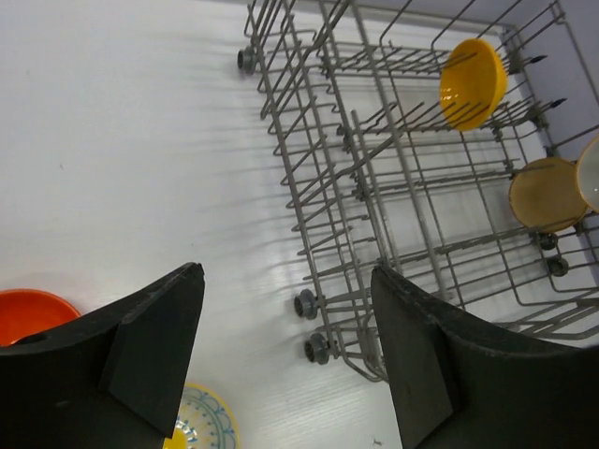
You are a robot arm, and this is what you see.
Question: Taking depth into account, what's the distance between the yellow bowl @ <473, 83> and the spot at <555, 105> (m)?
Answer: 0.167 metres.

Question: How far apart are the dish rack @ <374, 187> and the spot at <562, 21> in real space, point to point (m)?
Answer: 0.527 metres.

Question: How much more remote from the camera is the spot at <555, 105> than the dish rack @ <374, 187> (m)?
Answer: 0.291 metres.

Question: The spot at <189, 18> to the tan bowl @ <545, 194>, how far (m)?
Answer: 0.572 metres.

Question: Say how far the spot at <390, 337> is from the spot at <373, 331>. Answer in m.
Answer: 0.195 metres.

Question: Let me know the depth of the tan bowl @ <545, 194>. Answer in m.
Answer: 0.548 metres.

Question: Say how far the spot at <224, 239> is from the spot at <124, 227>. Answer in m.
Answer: 0.108 metres.

